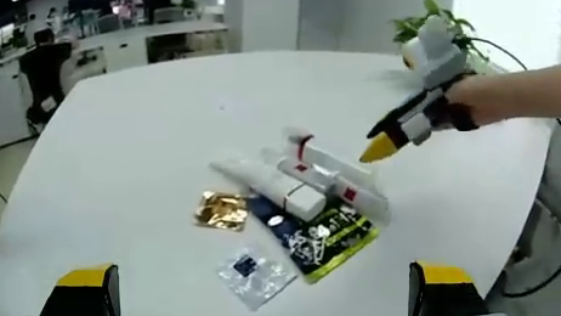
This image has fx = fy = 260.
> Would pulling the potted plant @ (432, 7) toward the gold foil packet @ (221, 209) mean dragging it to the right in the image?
no
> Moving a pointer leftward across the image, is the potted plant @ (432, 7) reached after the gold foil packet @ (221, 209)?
no
